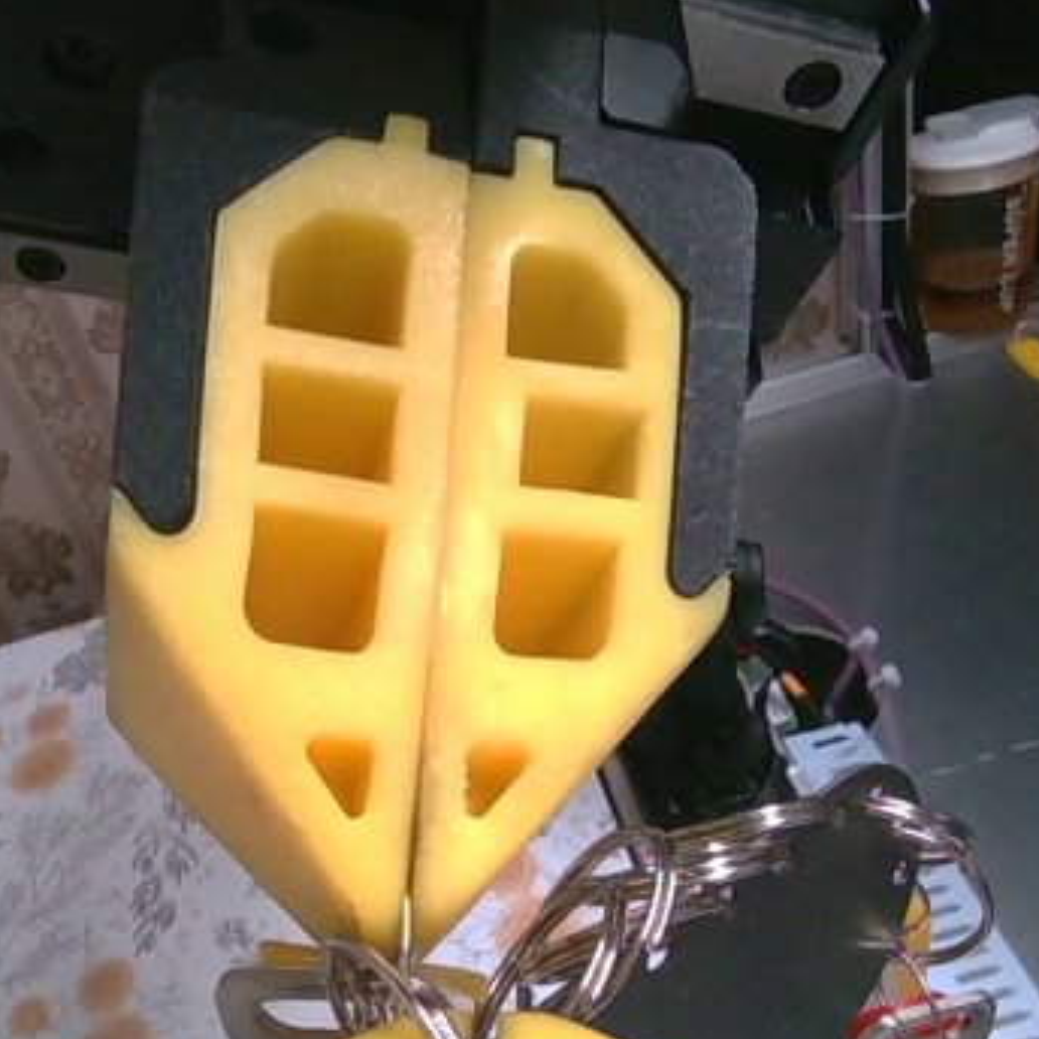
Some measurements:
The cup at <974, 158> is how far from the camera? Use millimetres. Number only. 741
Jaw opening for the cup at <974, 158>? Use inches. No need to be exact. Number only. 3
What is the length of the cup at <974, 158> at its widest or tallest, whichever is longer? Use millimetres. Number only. 143
